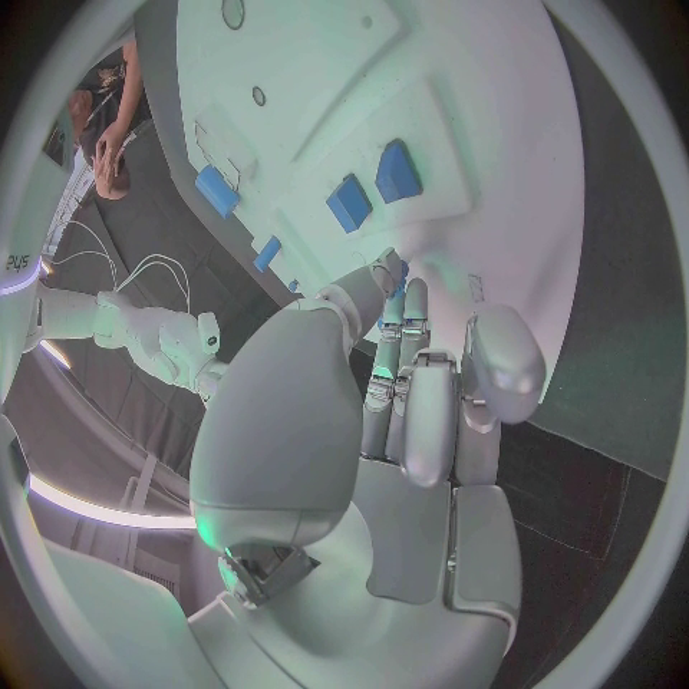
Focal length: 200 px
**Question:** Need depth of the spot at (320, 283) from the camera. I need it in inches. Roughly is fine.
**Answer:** ~9 inches

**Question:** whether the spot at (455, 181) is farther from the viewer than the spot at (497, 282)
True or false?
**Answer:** False

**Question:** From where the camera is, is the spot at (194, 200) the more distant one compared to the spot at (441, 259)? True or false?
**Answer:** True

